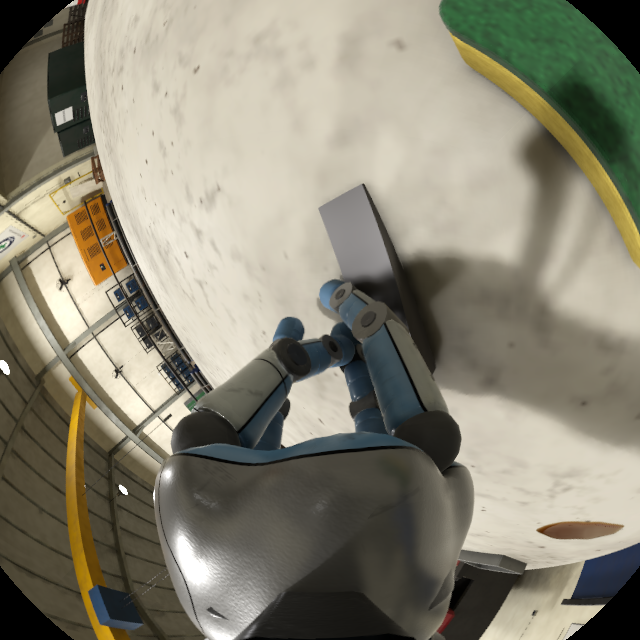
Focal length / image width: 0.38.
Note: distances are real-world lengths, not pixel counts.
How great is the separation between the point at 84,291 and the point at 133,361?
4793 mm

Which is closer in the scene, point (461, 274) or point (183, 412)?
point (461, 274)

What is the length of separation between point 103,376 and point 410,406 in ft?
50.43

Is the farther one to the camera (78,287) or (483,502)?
(78,287)

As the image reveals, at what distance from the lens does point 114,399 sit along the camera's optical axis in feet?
32.26

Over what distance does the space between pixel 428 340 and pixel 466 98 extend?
4.27 inches

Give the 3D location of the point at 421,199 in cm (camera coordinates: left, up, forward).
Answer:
(-3.8, 4.6, 7.9)

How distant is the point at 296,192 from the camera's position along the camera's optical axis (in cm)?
11.4

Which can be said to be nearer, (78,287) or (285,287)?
(285,287)

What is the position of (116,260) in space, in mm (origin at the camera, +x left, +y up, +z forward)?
(8707, 2546, 7634)

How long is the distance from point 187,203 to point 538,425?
325mm

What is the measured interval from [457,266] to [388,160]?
0.05 m

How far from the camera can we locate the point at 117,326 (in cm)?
984.9

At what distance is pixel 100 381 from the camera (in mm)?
9184

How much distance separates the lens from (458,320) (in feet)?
0.32

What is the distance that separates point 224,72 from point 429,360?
20.6 cm

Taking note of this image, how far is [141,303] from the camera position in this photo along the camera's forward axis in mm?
9383

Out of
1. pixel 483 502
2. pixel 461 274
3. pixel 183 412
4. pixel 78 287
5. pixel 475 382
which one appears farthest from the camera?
pixel 183 412

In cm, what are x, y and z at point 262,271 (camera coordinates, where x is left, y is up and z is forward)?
(4.3, 3.6, 17.6)

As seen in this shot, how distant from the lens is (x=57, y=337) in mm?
7129

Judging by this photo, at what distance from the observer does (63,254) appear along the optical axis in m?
6.88

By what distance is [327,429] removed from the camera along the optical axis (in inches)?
11.54

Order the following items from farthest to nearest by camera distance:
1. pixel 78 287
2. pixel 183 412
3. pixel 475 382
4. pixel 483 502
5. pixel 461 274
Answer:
pixel 183 412 → pixel 78 287 → pixel 483 502 → pixel 475 382 → pixel 461 274
